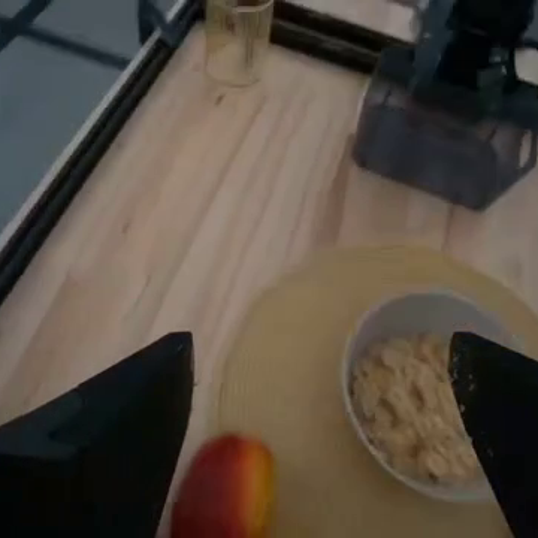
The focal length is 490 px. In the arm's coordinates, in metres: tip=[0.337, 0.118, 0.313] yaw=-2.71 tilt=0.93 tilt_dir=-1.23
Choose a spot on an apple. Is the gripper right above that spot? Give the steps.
Apple: at (223, 486)
Spot straight below the gripper: (259, 509)
Gap right in the image ≈ -0.026 m
Gap up in the image ≈ 0.014 m
Image right, in the arm's axes = (cos(yaw), sin(yaw)) = (cos(-2.71), sin(-2.71)) = (-0.908, -0.418)
Image up, in the arm's axes = (-sin(yaw), cos(yaw)) = (0.418, -0.908)
Move = gap right × image right + gap up × image up = -0.026 × (-0.908, -0.418) + 0.014 × (0.418, -0.908) = (0.029, -0.002) m
Goal = tip + move = (0.337, 0.118) + (0.029, -0.002) = (0.366, 0.116) m
Distance to move = √(0.029² + (-0.002)²) = 0.029 m
Lined up (within 0.02 m)? 0.029 ≥ 0.02, so no
